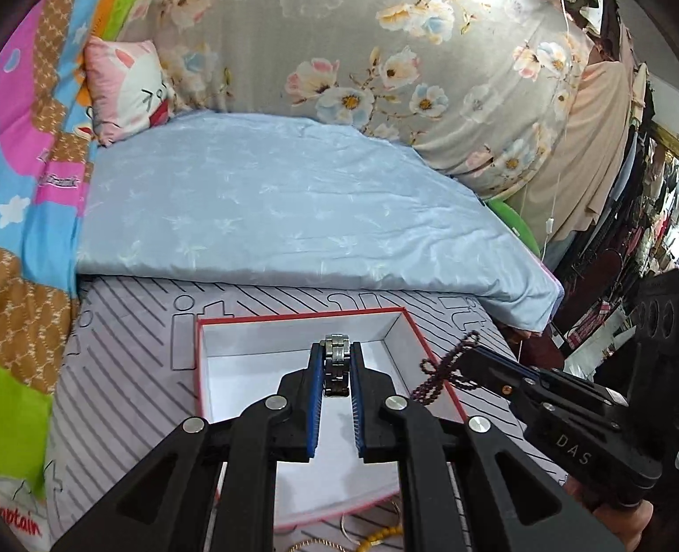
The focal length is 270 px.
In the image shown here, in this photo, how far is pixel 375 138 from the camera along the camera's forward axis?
1043 millimetres

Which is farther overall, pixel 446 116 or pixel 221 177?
pixel 446 116

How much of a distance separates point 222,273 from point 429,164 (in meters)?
1.09

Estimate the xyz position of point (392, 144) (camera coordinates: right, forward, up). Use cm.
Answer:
(22.7, 105.0, 56.0)

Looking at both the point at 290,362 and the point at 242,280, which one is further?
the point at 242,280

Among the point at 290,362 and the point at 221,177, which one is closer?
the point at 290,362

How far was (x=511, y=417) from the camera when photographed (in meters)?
0.30

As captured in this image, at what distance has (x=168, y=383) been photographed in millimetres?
219

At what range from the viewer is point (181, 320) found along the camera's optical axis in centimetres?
27.9

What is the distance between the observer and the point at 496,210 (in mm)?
1042

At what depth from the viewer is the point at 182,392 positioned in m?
0.22

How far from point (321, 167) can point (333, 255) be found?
381 mm

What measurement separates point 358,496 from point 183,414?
184 mm

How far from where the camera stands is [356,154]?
2.768ft

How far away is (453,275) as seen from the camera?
479 mm

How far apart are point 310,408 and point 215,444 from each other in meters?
0.03

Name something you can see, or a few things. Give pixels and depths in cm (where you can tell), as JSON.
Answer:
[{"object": "silver metal watch band", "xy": [335, 363]}, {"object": "open red box", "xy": [290, 317], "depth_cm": 26.0}, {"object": "light blue quilt", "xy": [290, 213], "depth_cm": 45.5}, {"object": "beads", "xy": [441, 372]}, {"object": "striped grey sheet", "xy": [128, 382], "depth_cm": 19.8}]

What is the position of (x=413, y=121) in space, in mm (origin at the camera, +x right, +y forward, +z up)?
(315, 987, 652)
